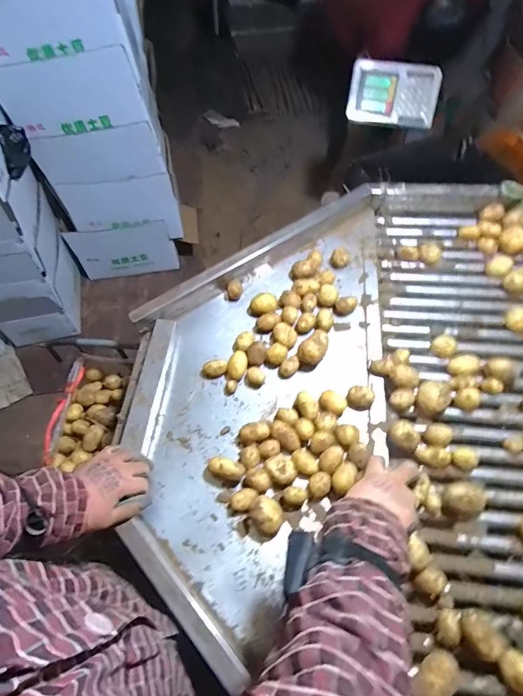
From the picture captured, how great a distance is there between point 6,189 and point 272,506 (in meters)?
1.024

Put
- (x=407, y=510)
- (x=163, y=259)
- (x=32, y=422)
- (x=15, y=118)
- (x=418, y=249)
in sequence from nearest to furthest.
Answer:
(x=407, y=510) → (x=418, y=249) → (x=15, y=118) → (x=32, y=422) → (x=163, y=259)

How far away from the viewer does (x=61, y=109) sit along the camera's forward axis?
1105 mm

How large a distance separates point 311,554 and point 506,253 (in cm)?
68.0

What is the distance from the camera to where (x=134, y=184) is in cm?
130.1

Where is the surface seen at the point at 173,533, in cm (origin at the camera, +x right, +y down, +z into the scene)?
(-12.4, 26.5, 56.3)

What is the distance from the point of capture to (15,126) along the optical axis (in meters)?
1.090

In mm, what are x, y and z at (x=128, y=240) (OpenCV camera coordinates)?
(-500, -405, 1507)

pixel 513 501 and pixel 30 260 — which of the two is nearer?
pixel 513 501

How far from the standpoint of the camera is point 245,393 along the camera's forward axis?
66.9 centimetres

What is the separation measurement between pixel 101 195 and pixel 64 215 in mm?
215

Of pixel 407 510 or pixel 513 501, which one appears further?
pixel 513 501

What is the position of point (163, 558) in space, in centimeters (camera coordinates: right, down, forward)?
(-12.9, 27.6, 51.8)

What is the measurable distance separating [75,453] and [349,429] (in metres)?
0.515

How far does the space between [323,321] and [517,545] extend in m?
0.427

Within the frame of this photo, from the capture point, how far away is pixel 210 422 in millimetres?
647

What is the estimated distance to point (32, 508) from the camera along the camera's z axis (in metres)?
0.441

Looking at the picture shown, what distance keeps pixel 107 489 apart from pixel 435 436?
46.8 centimetres

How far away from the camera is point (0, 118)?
3.467 feet

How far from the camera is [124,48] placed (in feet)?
3.328

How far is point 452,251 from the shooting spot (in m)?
0.794

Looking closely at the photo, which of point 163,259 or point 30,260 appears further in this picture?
point 163,259

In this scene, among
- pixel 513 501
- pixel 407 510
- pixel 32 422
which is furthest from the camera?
pixel 32 422
